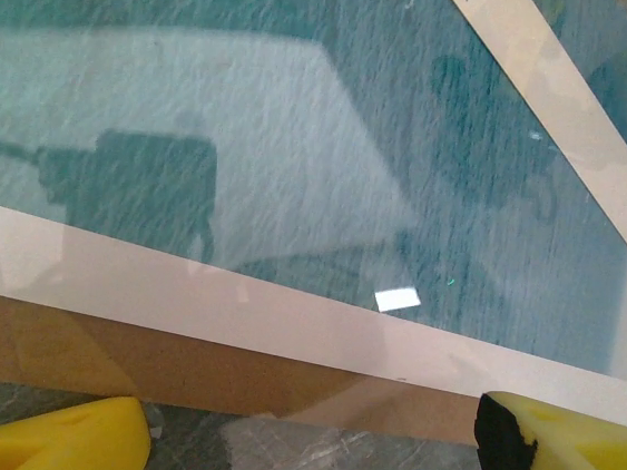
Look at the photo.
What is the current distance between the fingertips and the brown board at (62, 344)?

Around 5.2 centimeters, I'd say.

